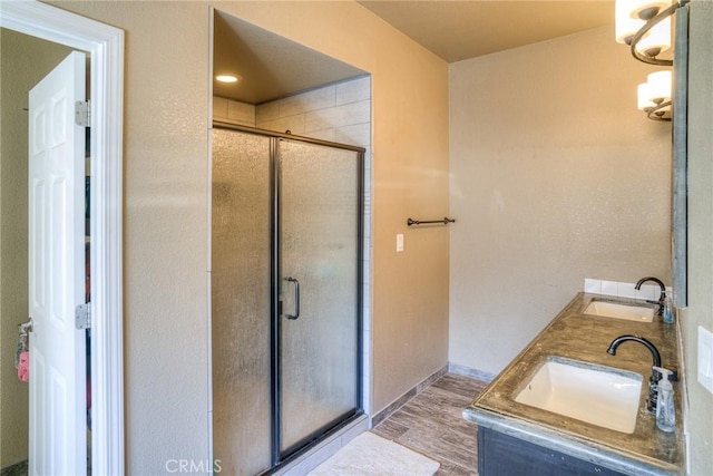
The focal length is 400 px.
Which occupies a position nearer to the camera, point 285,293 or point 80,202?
point 80,202

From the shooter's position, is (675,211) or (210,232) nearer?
(675,211)

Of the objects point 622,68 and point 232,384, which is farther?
point 622,68

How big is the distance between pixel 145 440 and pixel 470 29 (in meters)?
2.98

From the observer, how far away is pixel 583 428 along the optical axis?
108cm

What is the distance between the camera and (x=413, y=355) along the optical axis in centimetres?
307

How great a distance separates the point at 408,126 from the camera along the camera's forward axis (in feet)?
9.50

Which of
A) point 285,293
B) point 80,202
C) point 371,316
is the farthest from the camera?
point 371,316

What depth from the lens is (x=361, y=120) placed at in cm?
259

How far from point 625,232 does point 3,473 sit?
4.01 metres

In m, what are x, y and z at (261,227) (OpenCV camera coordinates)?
(-0.47, -0.05, 1.98)

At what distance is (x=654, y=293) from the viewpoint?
263cm

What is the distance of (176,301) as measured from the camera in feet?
5.19

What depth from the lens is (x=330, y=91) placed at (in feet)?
9.02

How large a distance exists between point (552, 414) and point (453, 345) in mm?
2440

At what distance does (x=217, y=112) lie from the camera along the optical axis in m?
3.17

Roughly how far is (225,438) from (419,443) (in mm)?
1213

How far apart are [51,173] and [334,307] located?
60.6 inches

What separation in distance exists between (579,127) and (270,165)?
7.38ft

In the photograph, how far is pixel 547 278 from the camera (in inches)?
120

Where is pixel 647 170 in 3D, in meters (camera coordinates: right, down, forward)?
(1.91, -0.44, 2.62)

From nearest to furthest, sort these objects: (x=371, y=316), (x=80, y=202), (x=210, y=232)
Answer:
(x=80, y=202) < (x=210, y=232) < (x=371, y=316)

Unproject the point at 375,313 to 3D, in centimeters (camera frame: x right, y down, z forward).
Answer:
(13, 50, 264)
